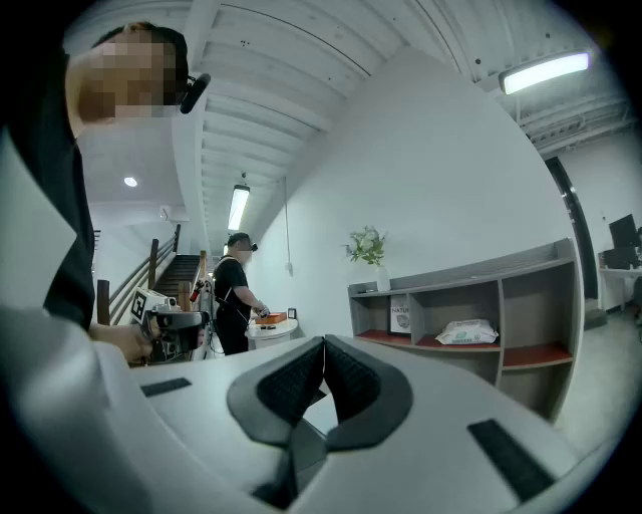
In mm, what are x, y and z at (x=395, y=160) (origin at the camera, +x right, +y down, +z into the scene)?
(395, -532, 689)

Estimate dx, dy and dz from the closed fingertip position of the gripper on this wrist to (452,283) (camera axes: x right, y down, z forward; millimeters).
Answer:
(428, 28, 292)

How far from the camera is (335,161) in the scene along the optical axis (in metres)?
1.095

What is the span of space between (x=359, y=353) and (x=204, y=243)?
4.014 metres

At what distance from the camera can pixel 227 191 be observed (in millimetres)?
1974

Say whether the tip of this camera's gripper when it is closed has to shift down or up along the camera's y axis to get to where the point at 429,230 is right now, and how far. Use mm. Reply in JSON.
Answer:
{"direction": "up", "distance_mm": 175}

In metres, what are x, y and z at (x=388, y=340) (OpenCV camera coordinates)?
(0.287, 0.357, 0.581)

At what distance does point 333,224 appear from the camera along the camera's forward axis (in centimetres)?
109.8

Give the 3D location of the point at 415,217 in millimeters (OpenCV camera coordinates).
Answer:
(429, -190, 622)

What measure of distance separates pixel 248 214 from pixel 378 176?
258.2 centimetres

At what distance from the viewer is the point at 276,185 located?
2107mm

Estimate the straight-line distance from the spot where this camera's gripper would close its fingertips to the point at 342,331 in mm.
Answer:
1003

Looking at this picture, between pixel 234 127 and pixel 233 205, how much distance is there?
37.15 inches

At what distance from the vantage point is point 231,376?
0.045 metres

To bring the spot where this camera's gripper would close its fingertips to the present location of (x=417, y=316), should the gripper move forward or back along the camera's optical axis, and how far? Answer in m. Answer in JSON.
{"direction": "forward", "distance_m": 0.426}

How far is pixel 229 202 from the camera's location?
7.263ft

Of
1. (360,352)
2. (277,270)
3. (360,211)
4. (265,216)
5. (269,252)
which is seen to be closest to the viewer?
(360,352)

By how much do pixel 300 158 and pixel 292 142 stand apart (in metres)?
0.211

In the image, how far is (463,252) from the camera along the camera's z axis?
1.496ft

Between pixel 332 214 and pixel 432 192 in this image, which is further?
pixel 332 214

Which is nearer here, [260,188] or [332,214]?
[332,214]

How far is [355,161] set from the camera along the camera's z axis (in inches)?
36.42

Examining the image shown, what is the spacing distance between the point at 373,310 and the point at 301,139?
1858mm

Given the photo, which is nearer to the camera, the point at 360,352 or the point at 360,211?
the point at 360,352

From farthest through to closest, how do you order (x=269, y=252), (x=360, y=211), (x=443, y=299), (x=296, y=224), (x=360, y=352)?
(x=269, y=252) > (x=296, y=224) > (x=360, y=211) > (x=443, y=299) > (x=360, y=352)

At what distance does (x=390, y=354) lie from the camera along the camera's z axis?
72 millimetres

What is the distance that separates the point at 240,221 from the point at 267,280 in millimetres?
1039
